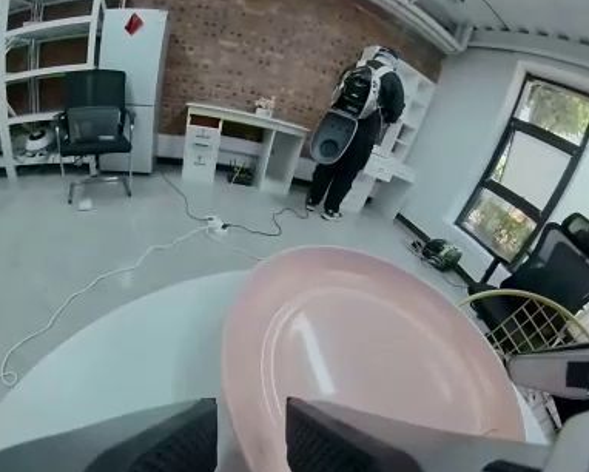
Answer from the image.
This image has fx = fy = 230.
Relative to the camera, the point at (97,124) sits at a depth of 1.157m.
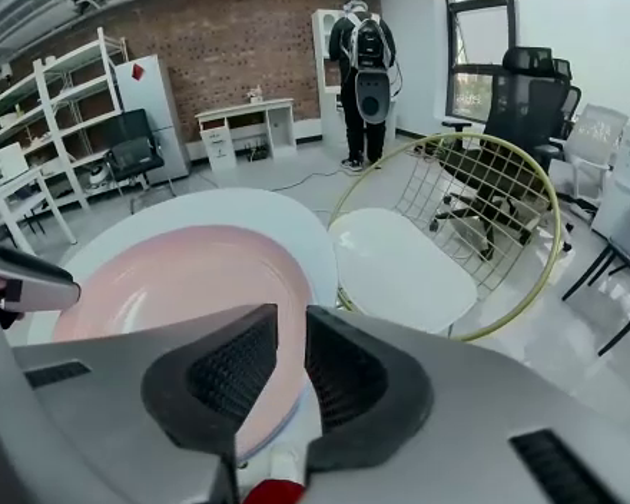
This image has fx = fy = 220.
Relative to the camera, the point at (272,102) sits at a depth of 2.025m.
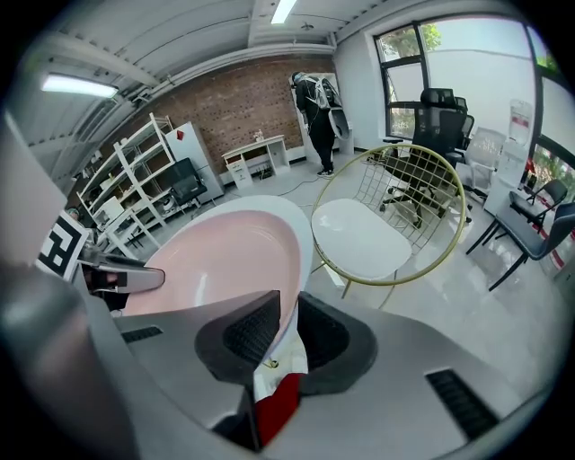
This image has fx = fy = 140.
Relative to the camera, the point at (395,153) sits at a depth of 0.977m.
